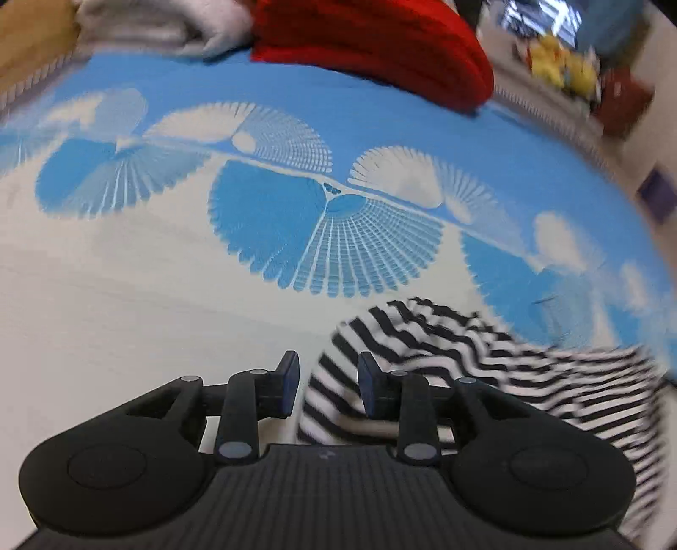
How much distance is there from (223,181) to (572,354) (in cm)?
43.5

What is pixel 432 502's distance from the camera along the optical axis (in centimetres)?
4.4

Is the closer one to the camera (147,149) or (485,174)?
(147,149)

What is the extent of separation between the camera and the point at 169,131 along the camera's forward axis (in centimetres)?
34.5

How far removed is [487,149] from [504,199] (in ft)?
0.547

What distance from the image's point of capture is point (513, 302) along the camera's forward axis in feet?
0.990

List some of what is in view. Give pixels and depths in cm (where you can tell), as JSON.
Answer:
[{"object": "folded red blanket", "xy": [381, 46], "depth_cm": 50.5}, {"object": "bedspread", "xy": [126, 321], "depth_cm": 20.2}, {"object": "black-and-white striped garment", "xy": [465, 360]}]

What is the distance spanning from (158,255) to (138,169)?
0.139 metres

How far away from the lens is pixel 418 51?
0.497 meters

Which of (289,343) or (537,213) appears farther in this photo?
(537,213)

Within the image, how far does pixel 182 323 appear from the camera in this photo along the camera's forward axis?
0.213 meters

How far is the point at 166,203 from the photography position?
10.81 inches

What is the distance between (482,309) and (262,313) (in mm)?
207

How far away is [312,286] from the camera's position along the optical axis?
25.7cm

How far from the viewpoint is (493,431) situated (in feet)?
0.199

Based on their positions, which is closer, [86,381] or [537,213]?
[86,381]

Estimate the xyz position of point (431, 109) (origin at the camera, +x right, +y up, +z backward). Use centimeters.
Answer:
(21.1, 36.2, -56.4)

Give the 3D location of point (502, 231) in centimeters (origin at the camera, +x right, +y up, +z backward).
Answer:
(22.8, 6.7, -37.0)
